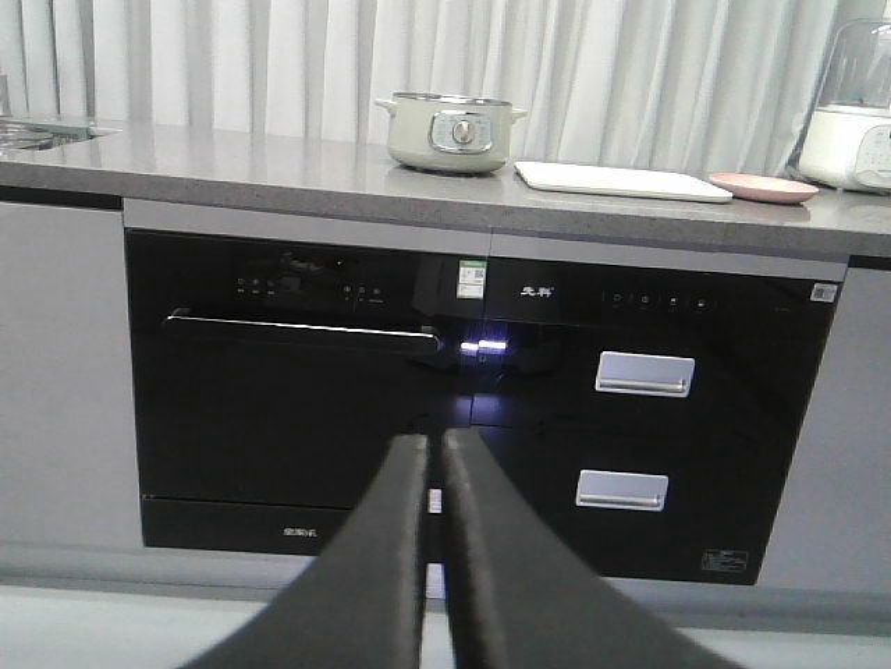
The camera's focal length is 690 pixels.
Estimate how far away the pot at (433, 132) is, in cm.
133.4
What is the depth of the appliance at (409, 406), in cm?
123.0
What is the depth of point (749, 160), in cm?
170.6
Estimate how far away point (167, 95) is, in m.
1.675
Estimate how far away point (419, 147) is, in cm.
129.1
